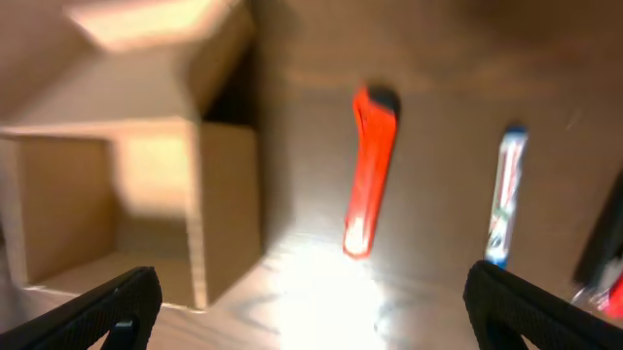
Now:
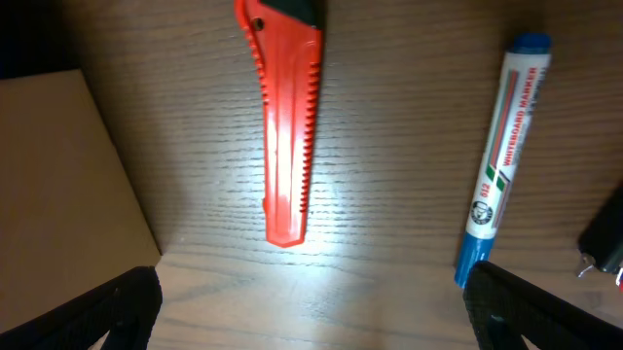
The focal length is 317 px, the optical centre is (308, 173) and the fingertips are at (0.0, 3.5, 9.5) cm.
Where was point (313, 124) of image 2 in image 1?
[386, 173]
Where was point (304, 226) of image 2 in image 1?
[371, 243]
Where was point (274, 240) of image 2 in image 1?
[349, 253]
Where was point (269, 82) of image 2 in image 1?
[365, 146]
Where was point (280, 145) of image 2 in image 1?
[363, 185]
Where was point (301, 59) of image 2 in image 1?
[384, 134]
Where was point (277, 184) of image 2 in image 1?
[358, 210]
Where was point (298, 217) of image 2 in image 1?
[368, 235]
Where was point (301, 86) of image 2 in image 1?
[382, 150]
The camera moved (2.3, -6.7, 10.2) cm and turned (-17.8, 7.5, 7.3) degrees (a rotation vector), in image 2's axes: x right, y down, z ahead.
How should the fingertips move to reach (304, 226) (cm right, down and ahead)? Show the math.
Same point in image 1: (371, 243)
Lens distortion: small
Corrected for the turn = (371, 243) rotated by (17.8, -7.5, -7.3) degrees = (330, 137)
Shift in y = 137 - 226 = -89 px
Pixels from centre = 137 - 173 = -36 px
Depth = (focal length * move down - pixels from centre * move ahead) / shift = (317 * (-6.7) - (-36) * 10.2) / (-89) = (-2123.9 - (-367.2)) / (-89) = -1756.7 / (-89) = 19.7 cm
Right of the camera = (x - centre x) * depth / focal length = (304 - 308) * 19.7 / 317 = -0.2 cm
Down from the camera = (y - centre y) * depth / focal length = (226 - 173) * 19.7 / 317 = 3.3 cm
From the fingertips = (right, down, depth) - fingertips = (-0.2, 3.3, 19.7) - (0.0, 3.5, 9.5) = (-0.2, -0.2, 10.2) cm
Between the fingers? no
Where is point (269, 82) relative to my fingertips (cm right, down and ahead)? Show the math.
Same point in image 1: (365, 146)
Lens distortion: small
Corrected for the turn = (365, 146) rotated by (17.8, -7.5, -7.3) degrees = (315, 37)
Shift in x = 315 - 269 = 46 px
Pixels from centre = 315 - 308 = 7 px
Depth = (focal length * move right - pixels from centre * move ahead) / shift = (317 * 2.3 - 7 * 10.2) / 46 = (729.1 - 71.4) / 46 = 657.7 / 46 = 14.3 cm
Right of the camera = (x - centre x) * depth / focal length = (269 - 308) * 14.3 / 317 = -1.8 cm
Down from the camera = (y - centre y) * depth / focal length = (82 - 173) * 14.3 / 317 = -4.1 cm
From the fingertips = (right, down, depth) - fingertips = (-1.8, -4.1, 14.3) - (0.0, 3.5, 9.5) = (-1.8, -7.6, 4.8) cm
Between the fingers? no
